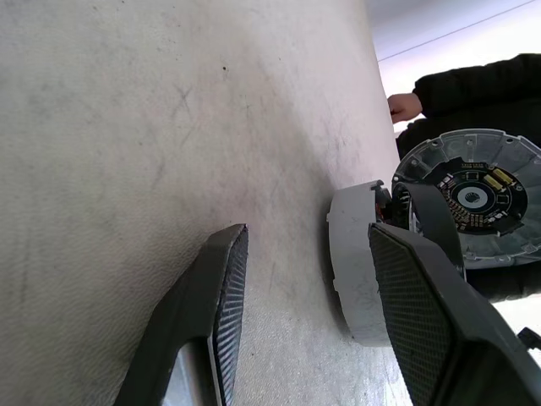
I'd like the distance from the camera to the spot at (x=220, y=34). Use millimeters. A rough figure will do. It's about 122 millimeters away.
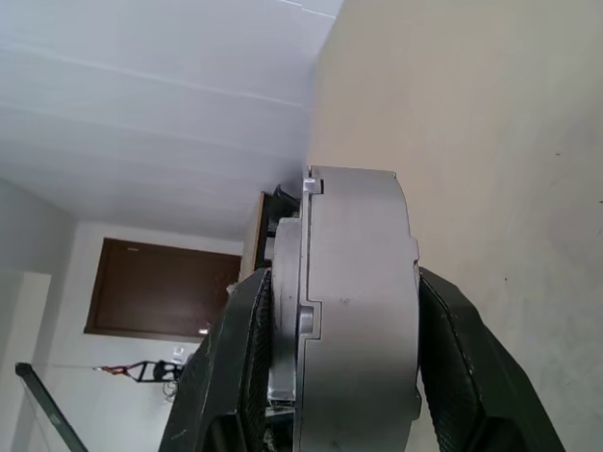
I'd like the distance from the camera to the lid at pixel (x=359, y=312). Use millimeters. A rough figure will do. It's about 76 millimeters away.
